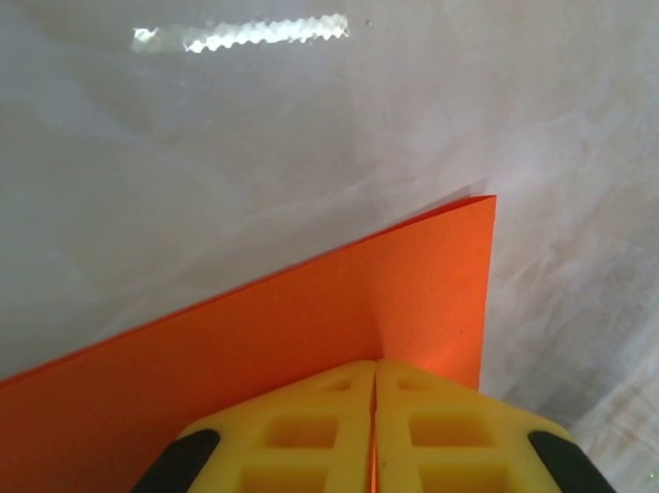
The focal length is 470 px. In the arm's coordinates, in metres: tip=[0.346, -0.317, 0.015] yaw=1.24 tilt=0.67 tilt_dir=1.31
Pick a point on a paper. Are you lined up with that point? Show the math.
Paper: at (355, 302)
Spot straight below the gripper: (371, 379)
Gap right in the picture ≈ -0.005 m
Gap up in the picture ≈ 0.021 m
Picture right, in the arm's axes = (cos(yaw), sin(yaw)) = (cos(1.24), sin(1.24)) = (0.325, 0.946)
Picture up, in the arm's axes = (-sin(yaw), cos(yaw)) = (-0.946, 0.325)
Move = gap right × picture right + gap up × picture up = -0.005 × (0.325, 0.946) + 0.021 × (-0.946, 0.325) = (-0.021, 0.002) m
New position = tip + move = (0.346, -0.317) + (-0.021, 0.002) = (0.325, -0.315) m
Distance to move = √((-0.021)² + 0.002²) = 0.021 m
Lined up (within 0.02 m)? 0.021 ≥ 0.02, so no
